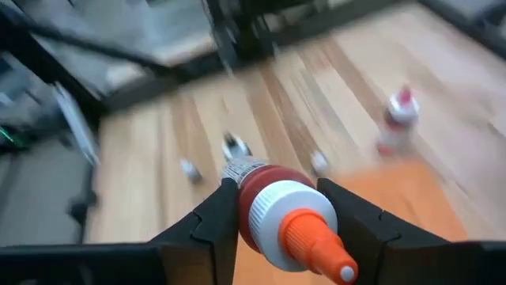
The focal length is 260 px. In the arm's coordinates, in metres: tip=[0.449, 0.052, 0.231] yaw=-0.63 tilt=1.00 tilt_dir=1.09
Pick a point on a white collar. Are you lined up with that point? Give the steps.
White collar: pixel (252, 207)
Where the gripper would land if it went straight down: (278, 187)
Offset right in the picture: about -0.007 m
Offset up in the picture: about -0.015 m
Picture right, in the arm's axes = (cos(yaw), sin(yaw)) = (cos(-0.63), sin(-0.63)) = (0.808, -0.589)
Picture up, in the arm's axes = (-sin(yaw), cos(yaw)) = (0.589, 0.808)
Move = offset right * picture right + offset up * picture up = -0.007 * (0.808, -0.589) + (-0.015) * (0.589, 0.808) = (-0.014, -0.008) m
New position = tip + move = (0.449, 0.052) + (-0.014, -0.008) = (0.435, 0.044) m
Distance to move = sqrt((-0.014)^2 + (-0.008)^2) = 0.016 m
Lined up (within 0.02 m)? 0.016 < 0.02, so yes
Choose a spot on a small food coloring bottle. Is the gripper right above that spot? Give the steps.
Small food coloring bottle: pixel (286, 220)
Where the gripper would land if it went straight down: (278, 187)
Offset right in the picture: about 0.005 m
Offset up in the picture: about -0.022 m
Picture right, in the arm's axes = (cos(yaw), sin(yaw)) = (cos(-0.63), sin(-0.63)) = (0.808, -0.589)
Picture up, in the arm's axes = (-sin(yaw), cos(yaw)) = (0.589, 0.808)
Move = offset right * picture right + offset up * picture up = 0.005 * (0.808, -0.589) + (-0.022) * (0.589, 0.808) = (-0.009, -0.021) m
New position = tip + move = (0.449, 0.052) + (-0.009, -0.021) = (0.440, 0.031) m
Distance to move = sqrt((-0.009)^2 + (-0.021)^2) = 0.023 m
Lined up (within 0.02 m)? 0.023 >= 0.02, so no
